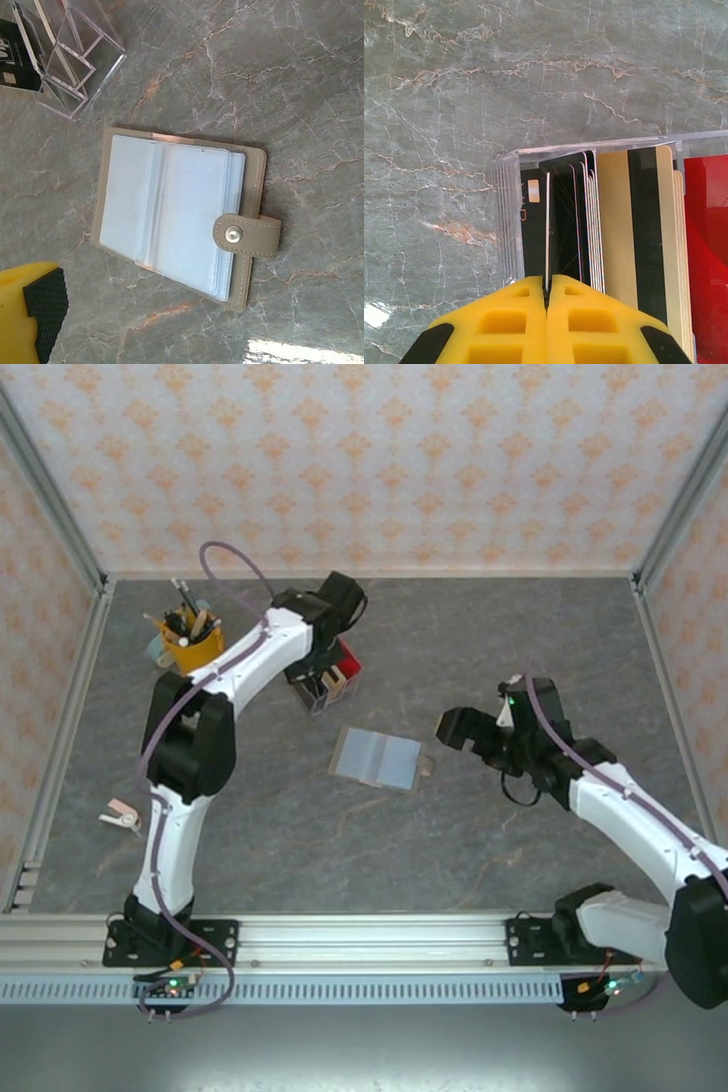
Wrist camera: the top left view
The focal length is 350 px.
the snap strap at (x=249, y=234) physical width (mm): 22
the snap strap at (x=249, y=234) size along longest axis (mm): 38
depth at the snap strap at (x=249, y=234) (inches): 7.8
